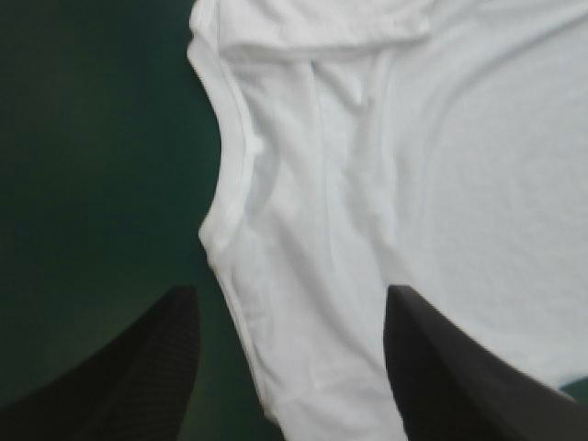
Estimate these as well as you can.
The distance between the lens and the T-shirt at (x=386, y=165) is 34 centimeters.
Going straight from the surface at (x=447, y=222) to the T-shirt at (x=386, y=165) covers 6 centimeters.
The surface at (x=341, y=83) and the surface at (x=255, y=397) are 25 centimeters apart.
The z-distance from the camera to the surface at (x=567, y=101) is 35 centimeters.
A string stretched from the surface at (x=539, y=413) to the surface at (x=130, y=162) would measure 34 centimeters.
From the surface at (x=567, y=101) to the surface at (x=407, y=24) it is 13 centimeters.
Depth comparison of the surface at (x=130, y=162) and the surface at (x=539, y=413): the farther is the surface at (x=130, y=162).
